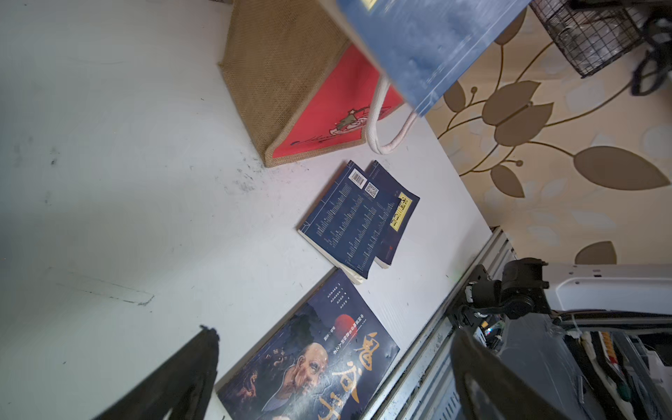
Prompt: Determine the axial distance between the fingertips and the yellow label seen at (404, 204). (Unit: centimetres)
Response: Around 38.6 centimetres.

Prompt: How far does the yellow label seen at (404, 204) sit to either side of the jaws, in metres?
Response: 0.148 metres right.

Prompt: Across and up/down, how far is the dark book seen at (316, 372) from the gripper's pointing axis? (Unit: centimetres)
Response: 2.4 centimetres left, 22.0 centimetres down.

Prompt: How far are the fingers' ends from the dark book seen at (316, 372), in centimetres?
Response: Around 25.0 centimetres.

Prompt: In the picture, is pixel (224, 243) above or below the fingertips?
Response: Above.

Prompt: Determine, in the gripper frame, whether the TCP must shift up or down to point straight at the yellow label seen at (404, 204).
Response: Down.

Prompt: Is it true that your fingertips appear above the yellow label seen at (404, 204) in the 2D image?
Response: No.

